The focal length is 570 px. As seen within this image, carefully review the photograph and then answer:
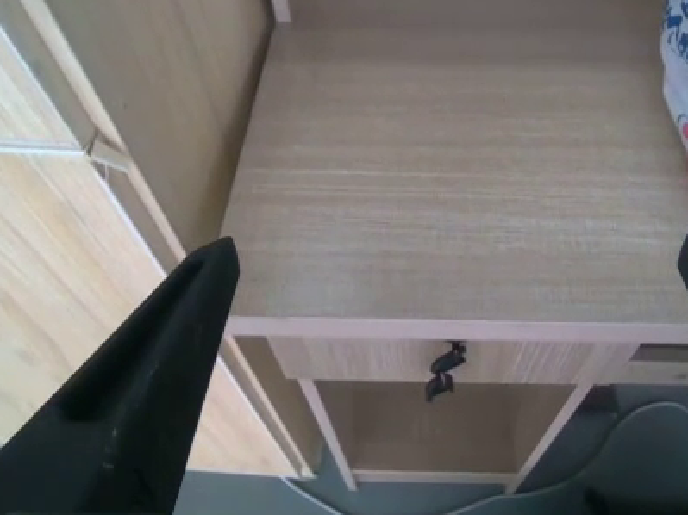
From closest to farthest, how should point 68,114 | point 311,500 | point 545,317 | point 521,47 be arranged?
point 68,114 < point 545,317 < point 521,47 < point 311,500

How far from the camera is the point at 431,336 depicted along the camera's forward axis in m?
0.369

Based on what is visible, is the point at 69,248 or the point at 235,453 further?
the point at 235,453

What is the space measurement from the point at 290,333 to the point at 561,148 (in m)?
0.245

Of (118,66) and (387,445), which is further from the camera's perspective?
(387,445)

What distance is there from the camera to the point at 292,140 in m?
0.452

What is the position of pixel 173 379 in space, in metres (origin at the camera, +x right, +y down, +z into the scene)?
(-0.028, 0.021, 0.097)

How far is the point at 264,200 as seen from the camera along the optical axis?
0.420 metres

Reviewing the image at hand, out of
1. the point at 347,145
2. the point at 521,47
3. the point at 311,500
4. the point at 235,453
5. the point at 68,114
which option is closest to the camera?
the point at 68,114

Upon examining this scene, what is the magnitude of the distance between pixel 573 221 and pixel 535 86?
14.3 cm

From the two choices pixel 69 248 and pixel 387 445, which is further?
pixel 387 445

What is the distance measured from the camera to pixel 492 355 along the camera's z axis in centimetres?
42.2

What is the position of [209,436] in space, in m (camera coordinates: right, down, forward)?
(-0.171, 0.230, 0.738)

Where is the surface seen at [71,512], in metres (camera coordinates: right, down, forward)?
(-0.032, 0.030, 0.070)

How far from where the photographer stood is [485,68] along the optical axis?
0.486 metres

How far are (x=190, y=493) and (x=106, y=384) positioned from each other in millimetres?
965

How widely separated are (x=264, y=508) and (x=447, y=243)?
0.711 metres

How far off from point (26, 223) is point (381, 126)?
0.252m

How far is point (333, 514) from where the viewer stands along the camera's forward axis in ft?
2.977

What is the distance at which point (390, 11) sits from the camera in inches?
21.30

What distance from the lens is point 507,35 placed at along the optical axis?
510 millimetres

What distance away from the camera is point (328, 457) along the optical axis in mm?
958

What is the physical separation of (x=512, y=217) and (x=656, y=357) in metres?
0.160
